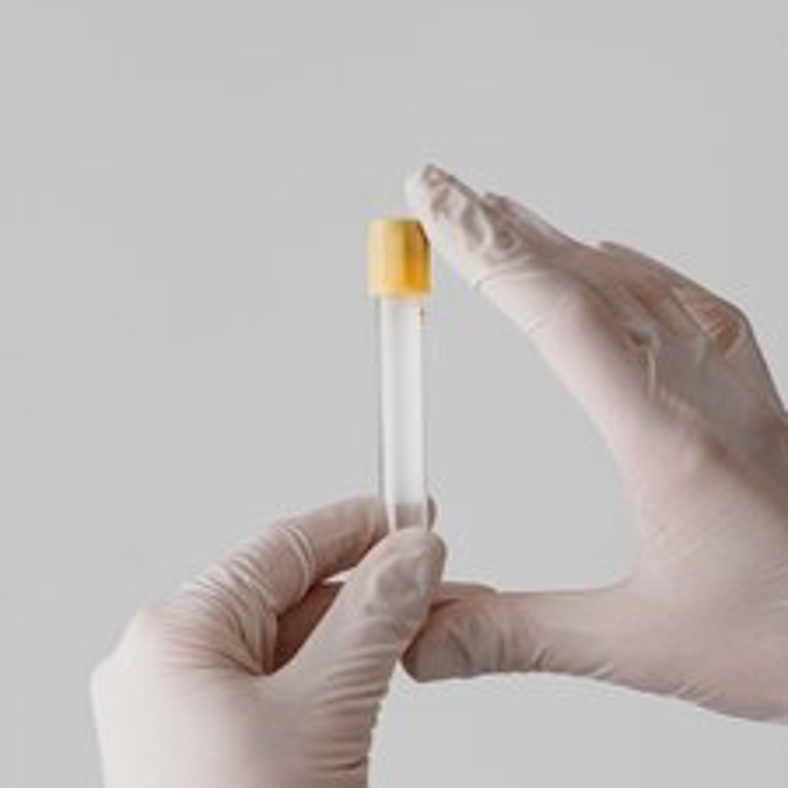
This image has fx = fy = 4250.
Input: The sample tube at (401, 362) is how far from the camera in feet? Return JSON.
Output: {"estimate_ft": 4.0}
